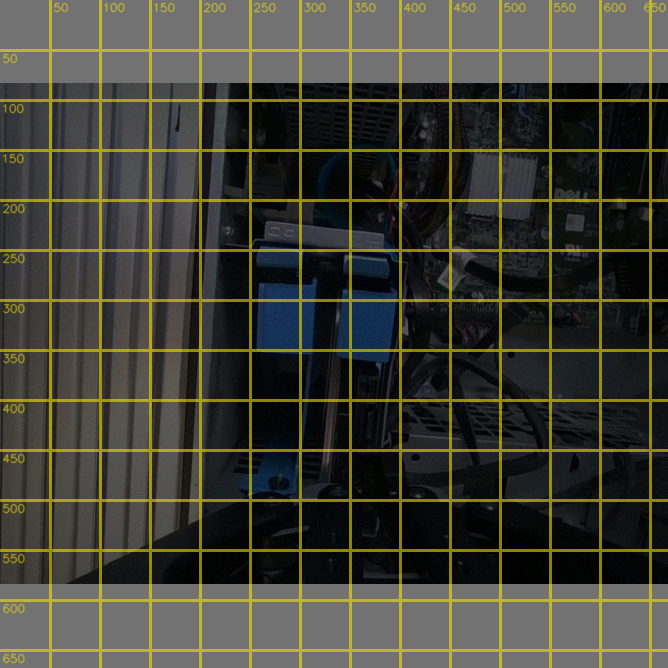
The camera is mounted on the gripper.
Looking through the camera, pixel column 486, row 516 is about 10.6 cm away.
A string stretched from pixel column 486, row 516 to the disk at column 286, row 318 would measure 9.1 cm.
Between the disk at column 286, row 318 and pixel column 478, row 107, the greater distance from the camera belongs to pixel column 478, row 107.
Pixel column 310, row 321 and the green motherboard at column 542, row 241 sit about 21.3 cm from each other.
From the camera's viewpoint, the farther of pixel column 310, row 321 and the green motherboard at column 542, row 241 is the green motherboard at column 542, row 241.
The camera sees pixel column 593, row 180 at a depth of 28.2 cm.
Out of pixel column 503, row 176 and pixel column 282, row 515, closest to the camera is pixel column 282, row 515.
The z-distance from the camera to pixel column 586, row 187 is 28.4 cm.
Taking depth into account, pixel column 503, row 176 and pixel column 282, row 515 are 25.8 cm apart.
